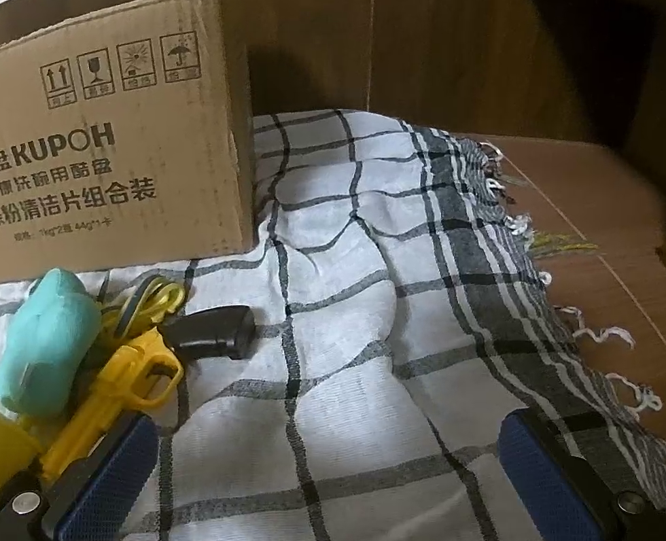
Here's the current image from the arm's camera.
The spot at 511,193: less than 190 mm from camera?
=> No.
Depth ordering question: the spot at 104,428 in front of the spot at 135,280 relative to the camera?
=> Yes.
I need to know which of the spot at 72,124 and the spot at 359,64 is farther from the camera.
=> The spot at 359,64.
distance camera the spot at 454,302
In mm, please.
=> 218 mm.
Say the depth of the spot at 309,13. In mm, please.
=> 334 mm.
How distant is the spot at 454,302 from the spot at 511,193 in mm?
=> 174 mm.
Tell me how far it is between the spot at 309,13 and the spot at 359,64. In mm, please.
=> 72 mm.
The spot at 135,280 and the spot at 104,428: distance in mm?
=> 99 mm.
